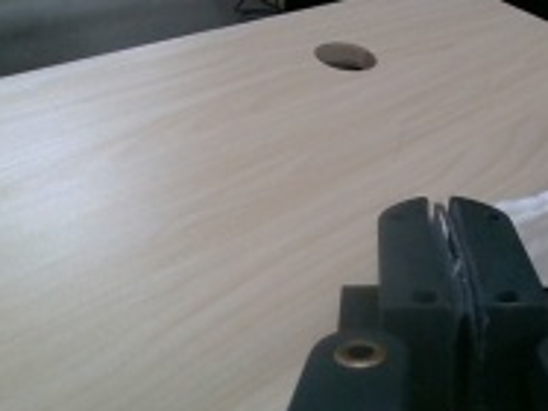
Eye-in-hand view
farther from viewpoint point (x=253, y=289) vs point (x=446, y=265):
point (x=253, y=289)
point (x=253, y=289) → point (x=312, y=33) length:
29.0 cm
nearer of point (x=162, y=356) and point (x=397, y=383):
point (x=397, y=383)
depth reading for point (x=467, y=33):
55.6 cm
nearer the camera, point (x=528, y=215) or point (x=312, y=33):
point (x=528, y=215)
